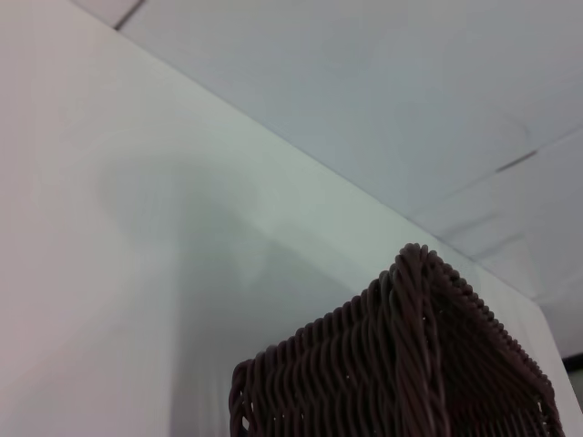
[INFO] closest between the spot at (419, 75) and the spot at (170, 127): The spot at (170, 127)
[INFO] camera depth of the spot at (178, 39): 0.454 metres
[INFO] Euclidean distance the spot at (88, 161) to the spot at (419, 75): 0.298 metres
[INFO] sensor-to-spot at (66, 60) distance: 0.371 metres
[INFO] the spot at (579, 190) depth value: 0.641 metres
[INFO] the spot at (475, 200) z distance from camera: 0.645 metres
